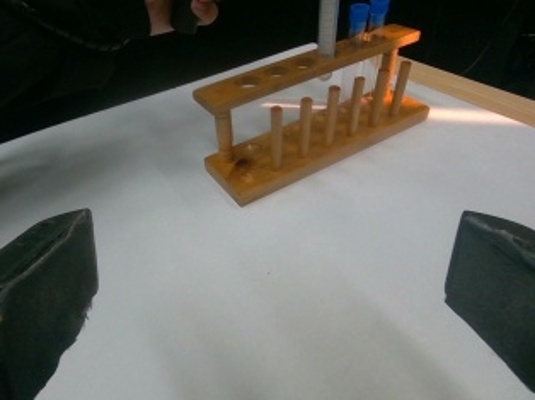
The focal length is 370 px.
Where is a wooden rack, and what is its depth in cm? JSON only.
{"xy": [254, 165], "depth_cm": 34.0}
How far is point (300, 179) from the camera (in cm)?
34.2
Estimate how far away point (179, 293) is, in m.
0.261
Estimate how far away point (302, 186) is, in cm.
33.5
